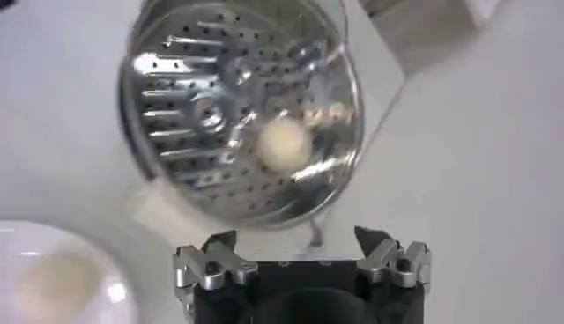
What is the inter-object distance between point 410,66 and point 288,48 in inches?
22.95

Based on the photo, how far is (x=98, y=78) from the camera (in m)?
0.42

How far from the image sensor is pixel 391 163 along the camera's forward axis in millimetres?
587

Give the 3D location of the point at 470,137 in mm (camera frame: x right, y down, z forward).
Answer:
(318, -49, 487)

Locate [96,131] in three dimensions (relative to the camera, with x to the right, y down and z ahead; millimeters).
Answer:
(-271, -50, 412)

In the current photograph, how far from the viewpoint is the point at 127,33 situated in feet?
1.47

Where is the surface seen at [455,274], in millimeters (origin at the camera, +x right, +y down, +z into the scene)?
(210, 132, 348)

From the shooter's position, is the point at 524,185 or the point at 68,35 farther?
the point at 68,35

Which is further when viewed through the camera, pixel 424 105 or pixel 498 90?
pixel 424 105

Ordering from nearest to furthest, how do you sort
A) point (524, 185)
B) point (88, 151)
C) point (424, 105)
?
point (524, 185) → point (88, 151) → point (424, 105)

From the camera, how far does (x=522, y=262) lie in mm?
308

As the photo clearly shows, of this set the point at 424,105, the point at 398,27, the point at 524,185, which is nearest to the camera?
the point at 524,185

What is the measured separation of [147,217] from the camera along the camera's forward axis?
267 millimetres

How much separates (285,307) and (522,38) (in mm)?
752

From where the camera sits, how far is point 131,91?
286 millimetres

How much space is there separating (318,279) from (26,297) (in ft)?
1.37

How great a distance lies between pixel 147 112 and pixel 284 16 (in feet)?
0.74

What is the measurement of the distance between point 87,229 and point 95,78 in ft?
0.71

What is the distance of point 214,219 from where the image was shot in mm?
287

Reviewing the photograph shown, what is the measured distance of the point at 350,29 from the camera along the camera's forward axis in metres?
0.72

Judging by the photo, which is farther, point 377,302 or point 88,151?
point 88,151

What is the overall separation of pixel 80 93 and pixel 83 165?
103 mm

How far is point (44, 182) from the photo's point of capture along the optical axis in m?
0.38
